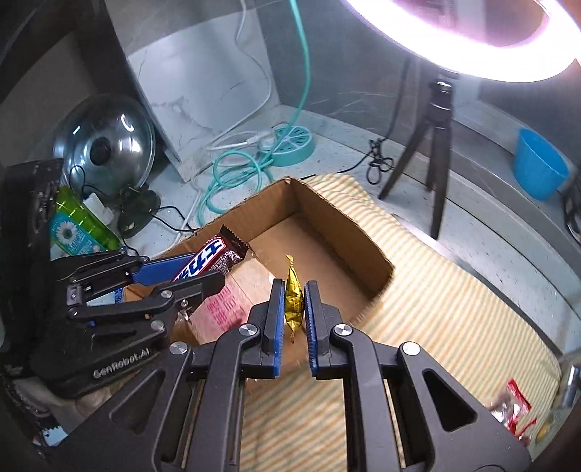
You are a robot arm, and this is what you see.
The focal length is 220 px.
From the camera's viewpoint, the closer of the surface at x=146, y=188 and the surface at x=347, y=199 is the surface at x=347, y=199.
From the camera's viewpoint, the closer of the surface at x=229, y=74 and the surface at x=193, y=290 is the surface at x=193, y=290.
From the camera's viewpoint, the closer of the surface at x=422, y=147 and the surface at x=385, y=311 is the surface at x=385, y=311.
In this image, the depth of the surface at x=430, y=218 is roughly 0.296 m.
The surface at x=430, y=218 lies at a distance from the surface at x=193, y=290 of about 0.327 m.
